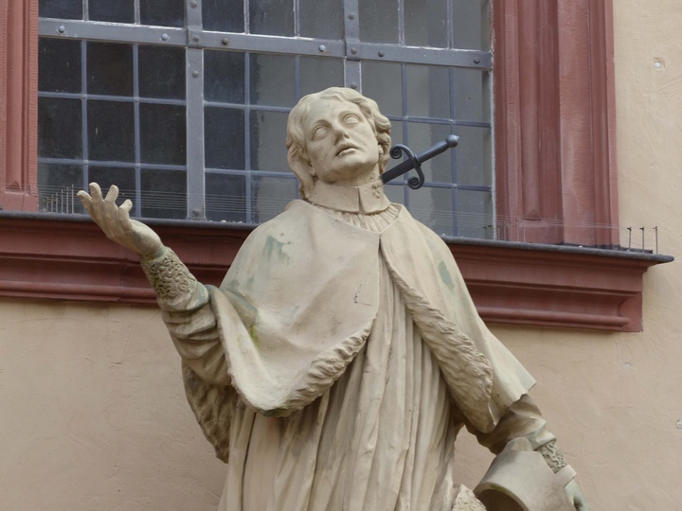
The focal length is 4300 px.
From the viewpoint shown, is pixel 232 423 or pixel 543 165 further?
pixel 543 165

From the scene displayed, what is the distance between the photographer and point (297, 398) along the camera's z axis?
1240 cm

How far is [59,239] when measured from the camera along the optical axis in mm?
14304

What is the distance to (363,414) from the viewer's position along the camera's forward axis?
12.5 metres

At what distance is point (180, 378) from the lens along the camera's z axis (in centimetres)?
1443

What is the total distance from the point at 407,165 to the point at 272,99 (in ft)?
7.76

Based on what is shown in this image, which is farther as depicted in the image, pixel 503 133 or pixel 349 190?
pixel 503 133

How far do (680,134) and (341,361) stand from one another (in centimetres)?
358

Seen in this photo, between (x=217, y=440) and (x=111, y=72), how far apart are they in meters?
2.82

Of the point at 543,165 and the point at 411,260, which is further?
the point at 543,165

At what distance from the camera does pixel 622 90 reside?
621 inches

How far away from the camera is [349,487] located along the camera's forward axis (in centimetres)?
1245

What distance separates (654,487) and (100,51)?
8.51 ft

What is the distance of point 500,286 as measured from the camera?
588 inches

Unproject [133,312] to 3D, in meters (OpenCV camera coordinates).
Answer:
(-0.70, 0.19, 14.45)

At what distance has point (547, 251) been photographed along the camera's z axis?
15.0 metres

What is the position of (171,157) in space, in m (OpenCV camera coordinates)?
(-0.61, -0.35, 15.48)

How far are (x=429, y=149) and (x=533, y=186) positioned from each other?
2.14 m

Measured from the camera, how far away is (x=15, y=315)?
561 inches

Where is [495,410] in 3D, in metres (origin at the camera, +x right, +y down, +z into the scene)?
(0.47, 0.47, 13.13)

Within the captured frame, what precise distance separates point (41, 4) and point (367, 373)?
339 centimetres
